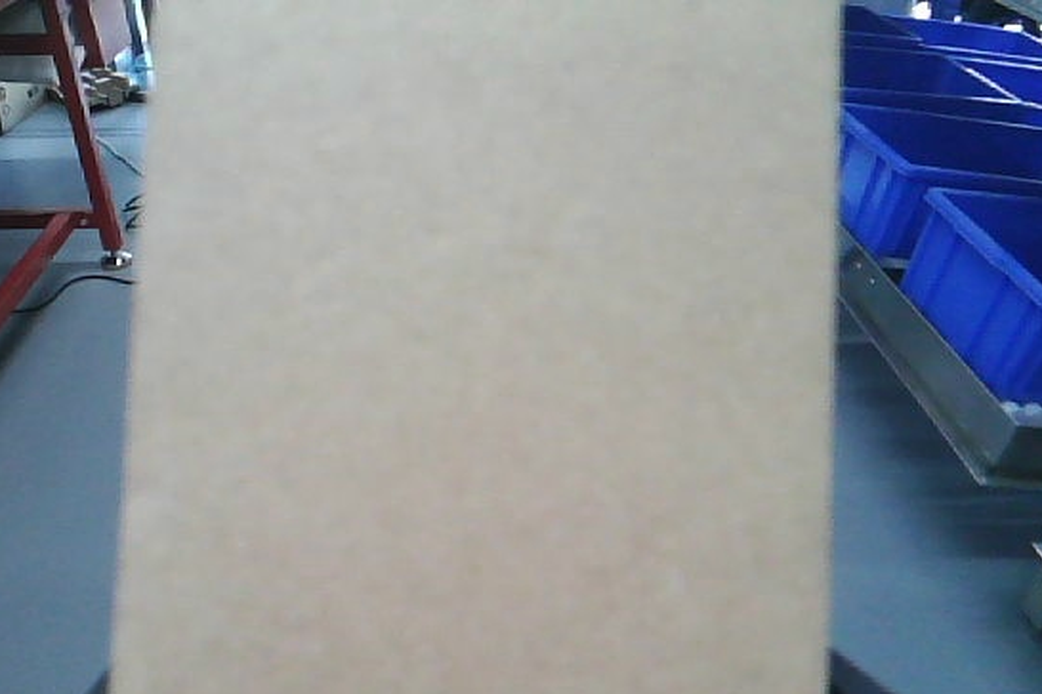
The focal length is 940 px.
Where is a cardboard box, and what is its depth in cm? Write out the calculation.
Pixel: (481, 458)
Edge pixels: (127, 451), (831, 463)
Apparent size = sqrt((831 - 127)^2 + (463 - 451)^2) = 704 px
Physical size: about 5.3 cm
Depth = focal length * physical size / apparent size = 940 * 5.3 / 704 = 7.1 cm
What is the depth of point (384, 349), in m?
0.070
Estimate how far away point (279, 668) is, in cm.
7.1
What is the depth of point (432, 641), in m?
0.070
